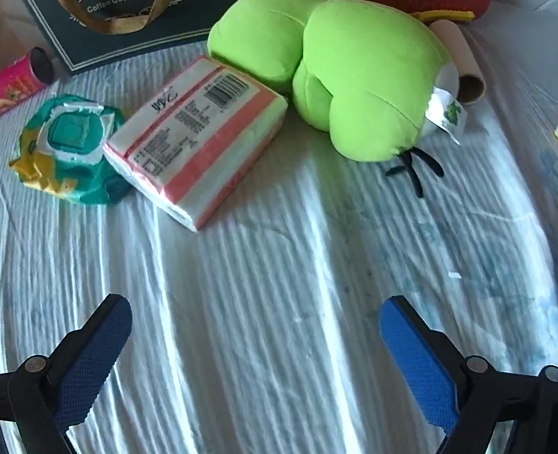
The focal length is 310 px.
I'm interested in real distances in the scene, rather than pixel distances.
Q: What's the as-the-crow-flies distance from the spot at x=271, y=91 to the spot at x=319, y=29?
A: approx. 6.1 centimeters
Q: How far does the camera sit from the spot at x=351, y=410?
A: approx. 17.9 centimeters
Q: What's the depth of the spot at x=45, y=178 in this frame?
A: approx. 23.6 centimeters
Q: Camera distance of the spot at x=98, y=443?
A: approx. 17.2 centimeters
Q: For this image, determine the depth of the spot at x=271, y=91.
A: approx. 22.3 centimeters
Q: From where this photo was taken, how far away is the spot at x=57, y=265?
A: approx. 23.1 centimeters
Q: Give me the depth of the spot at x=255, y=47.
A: approx. 21.3 centimeters
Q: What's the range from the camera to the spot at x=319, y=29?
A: approx. 19.0 centimeters
